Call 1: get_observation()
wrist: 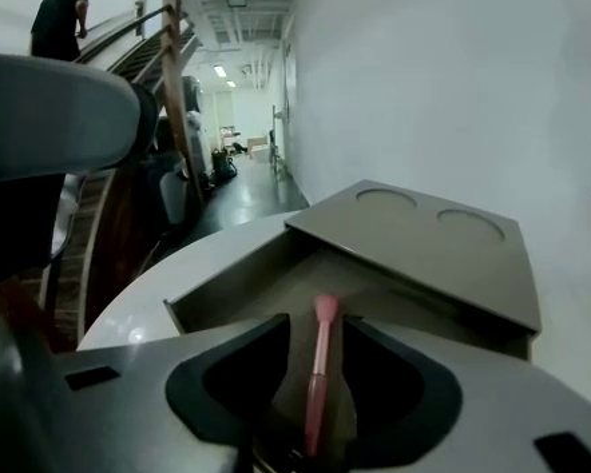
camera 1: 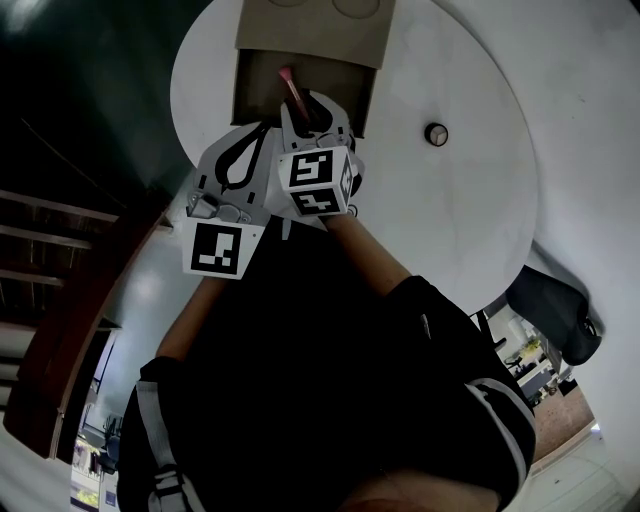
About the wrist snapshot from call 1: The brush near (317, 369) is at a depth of 4.6 inches.
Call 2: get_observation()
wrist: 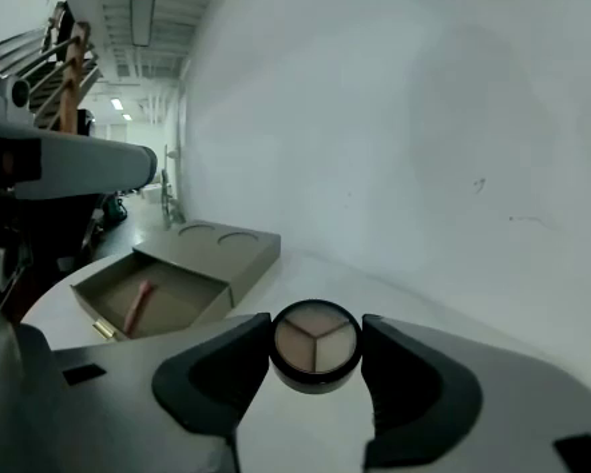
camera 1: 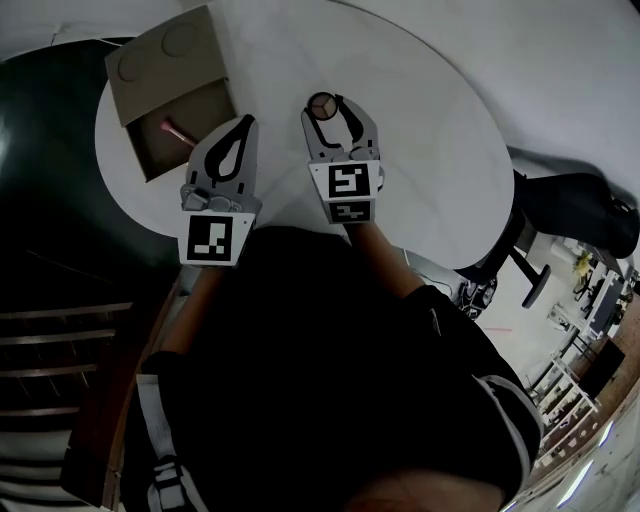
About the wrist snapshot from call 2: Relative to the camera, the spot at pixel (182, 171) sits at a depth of 96.7 inches.
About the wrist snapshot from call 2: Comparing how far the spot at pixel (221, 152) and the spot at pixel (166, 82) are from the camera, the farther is the spot at pixel (166, 82).
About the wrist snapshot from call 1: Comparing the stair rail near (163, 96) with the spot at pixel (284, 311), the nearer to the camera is the spot at pixel (284, 311).
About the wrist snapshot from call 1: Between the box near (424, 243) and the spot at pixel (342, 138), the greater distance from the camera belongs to the spot at pixel (342, 138).
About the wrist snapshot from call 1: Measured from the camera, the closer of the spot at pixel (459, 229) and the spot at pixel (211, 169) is the spot at pixel (459, 229).
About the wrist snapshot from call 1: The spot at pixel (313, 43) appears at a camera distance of 41.7 inches.
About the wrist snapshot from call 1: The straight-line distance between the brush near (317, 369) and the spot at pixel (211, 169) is 116.1 inches.
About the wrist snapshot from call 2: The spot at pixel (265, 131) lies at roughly 24.9 inches from the camera.
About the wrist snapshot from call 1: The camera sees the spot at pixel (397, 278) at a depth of 6.9 inches.
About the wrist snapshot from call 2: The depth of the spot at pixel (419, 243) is 12.1 inches.
